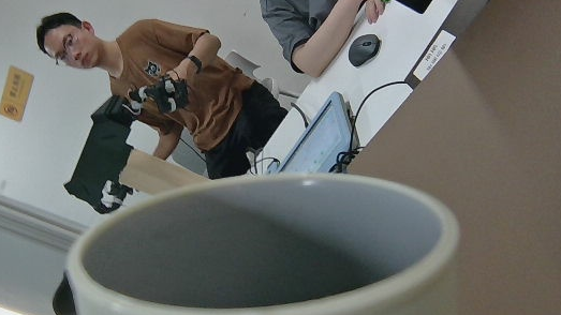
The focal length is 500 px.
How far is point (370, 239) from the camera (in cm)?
13.7
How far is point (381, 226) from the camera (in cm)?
13.4
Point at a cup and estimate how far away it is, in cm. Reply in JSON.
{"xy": [280, 279], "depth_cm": 15.2}
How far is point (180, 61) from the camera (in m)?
1.983
